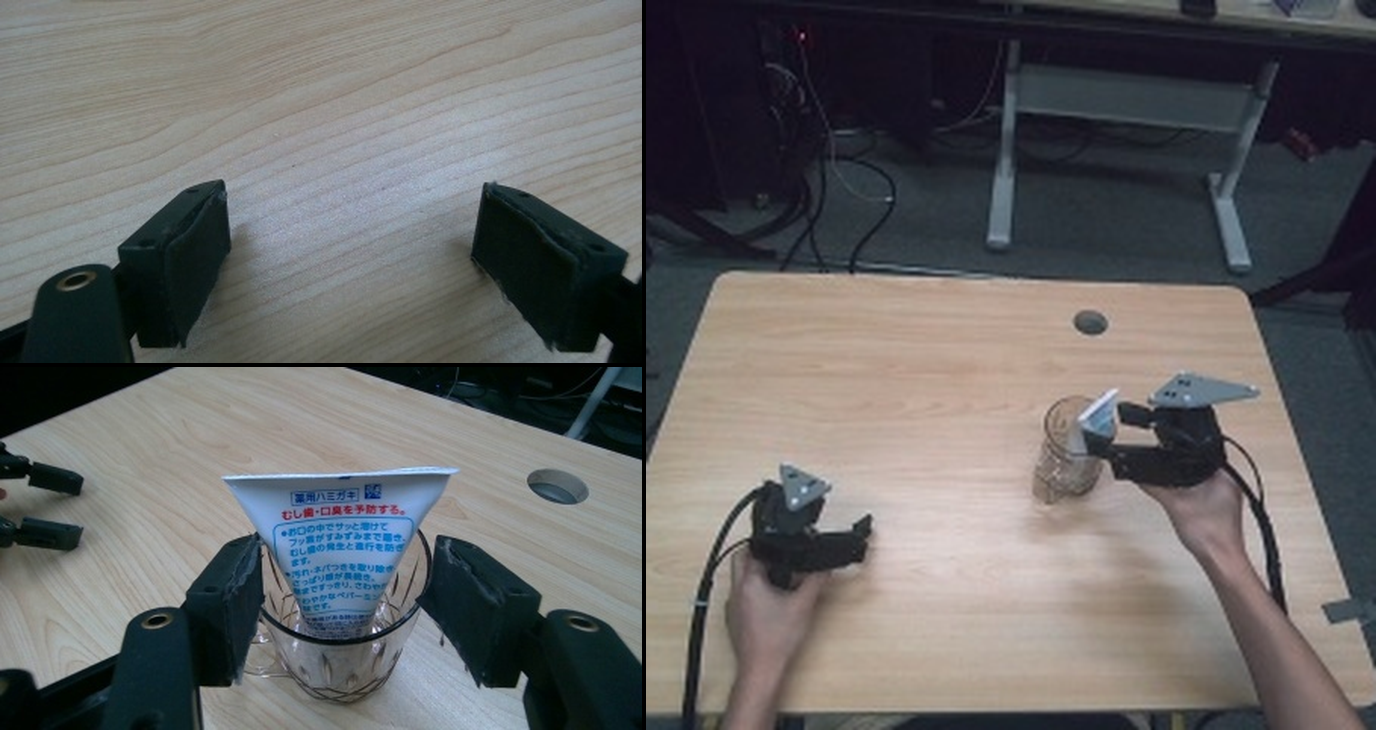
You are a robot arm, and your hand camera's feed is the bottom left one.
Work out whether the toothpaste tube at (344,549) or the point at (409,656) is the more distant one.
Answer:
point at (409,656)
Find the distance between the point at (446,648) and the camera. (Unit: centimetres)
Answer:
21.0
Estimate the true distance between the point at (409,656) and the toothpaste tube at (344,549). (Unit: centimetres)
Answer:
14.9
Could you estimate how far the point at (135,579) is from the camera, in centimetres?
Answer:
26.0
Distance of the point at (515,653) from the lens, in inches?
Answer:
2.9
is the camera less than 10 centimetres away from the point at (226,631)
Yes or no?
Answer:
yes
